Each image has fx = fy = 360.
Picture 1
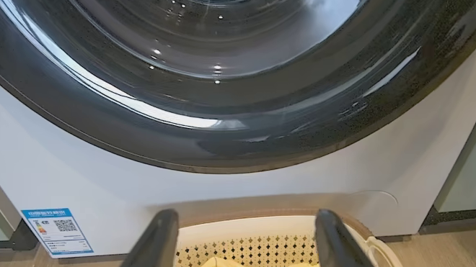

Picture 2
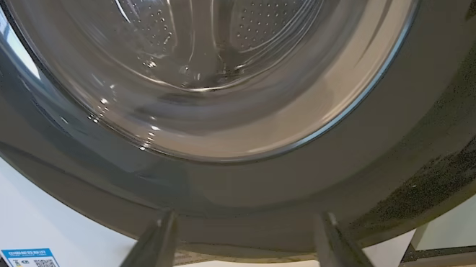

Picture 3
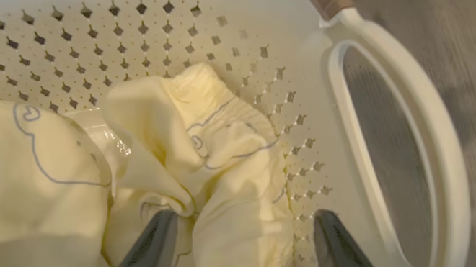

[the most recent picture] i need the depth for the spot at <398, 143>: 33.9 centimeters.
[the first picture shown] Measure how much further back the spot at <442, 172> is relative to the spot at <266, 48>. 11.3 centimeters.
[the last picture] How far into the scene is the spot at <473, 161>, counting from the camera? 36.8 centimeters.
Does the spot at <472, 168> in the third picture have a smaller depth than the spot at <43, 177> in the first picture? Yes.
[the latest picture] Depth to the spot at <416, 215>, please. 32.6 centimeters.
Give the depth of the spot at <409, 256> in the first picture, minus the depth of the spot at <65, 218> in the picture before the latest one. 10.9 centimeters.
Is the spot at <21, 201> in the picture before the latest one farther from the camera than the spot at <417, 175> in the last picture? Yes.
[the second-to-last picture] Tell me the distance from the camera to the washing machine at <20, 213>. 43.1 centimeters.
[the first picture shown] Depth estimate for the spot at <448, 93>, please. 38.3 centimeters.
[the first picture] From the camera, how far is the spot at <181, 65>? 35.7 centimeters.
